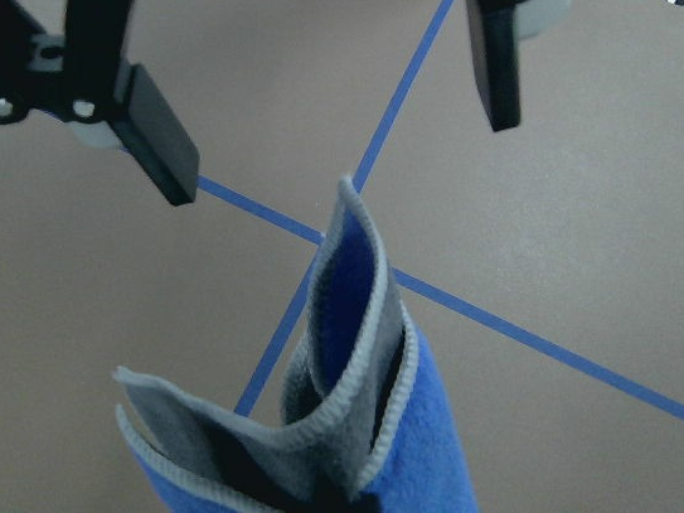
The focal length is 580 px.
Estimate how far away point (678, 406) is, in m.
0.406
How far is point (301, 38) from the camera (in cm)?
52.4
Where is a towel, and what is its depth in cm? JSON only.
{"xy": [364, 440], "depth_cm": 14.3}
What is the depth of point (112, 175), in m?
0.447
